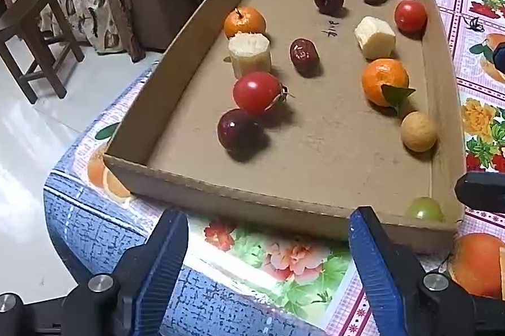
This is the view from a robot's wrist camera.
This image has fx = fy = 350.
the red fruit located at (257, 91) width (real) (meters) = 0.031
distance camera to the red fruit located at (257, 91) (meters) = 0.227
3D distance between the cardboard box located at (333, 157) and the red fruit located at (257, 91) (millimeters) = 65
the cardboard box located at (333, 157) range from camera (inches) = 8.7
